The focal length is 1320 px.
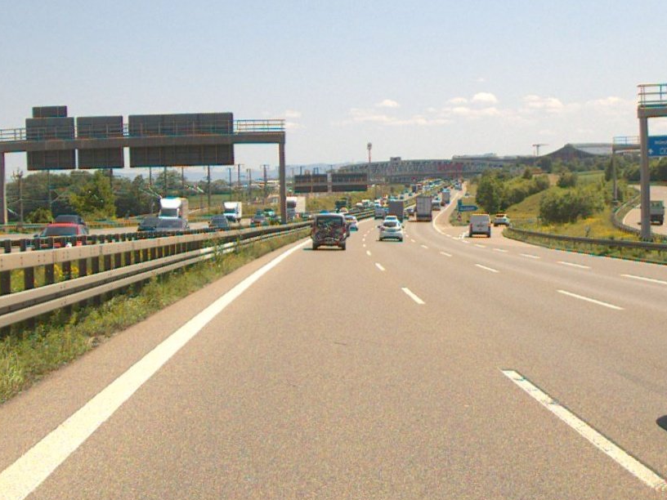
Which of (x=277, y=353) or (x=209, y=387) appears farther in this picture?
(x=277, y=353)

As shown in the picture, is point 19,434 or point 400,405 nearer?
point 19,434

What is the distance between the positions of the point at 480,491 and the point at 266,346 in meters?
9.22

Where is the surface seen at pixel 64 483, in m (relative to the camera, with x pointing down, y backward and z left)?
(1.33, -7.94, 1.61)

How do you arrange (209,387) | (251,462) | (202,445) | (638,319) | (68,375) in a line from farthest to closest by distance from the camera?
(638,319) > (68,375) > (209,387) > (202,445) > (251,462)

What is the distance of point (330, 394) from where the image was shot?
1220 cm

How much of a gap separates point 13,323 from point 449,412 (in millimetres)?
5377

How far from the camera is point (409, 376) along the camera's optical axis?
45.1ft

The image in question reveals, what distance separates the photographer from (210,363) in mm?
14776

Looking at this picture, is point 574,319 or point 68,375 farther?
point 574,319

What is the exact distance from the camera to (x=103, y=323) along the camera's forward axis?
19.2m

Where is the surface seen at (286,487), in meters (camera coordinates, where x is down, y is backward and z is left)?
(1.35, -7.89, 0.28)

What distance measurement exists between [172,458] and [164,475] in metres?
0.63

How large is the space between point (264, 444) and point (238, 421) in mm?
1120

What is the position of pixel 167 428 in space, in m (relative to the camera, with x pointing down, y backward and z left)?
(1.30, -10.09, 1.26)

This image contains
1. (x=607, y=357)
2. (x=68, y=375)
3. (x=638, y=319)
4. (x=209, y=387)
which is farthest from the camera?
(x=638, y=319)

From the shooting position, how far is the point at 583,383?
1349 centimetres

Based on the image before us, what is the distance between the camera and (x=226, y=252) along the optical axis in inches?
1812

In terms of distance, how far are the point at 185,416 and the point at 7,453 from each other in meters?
2.04

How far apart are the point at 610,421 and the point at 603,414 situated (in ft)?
0.98

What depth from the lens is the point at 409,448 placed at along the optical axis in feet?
30.5

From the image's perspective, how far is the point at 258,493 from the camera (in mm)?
7831

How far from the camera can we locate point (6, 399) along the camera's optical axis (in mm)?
11536
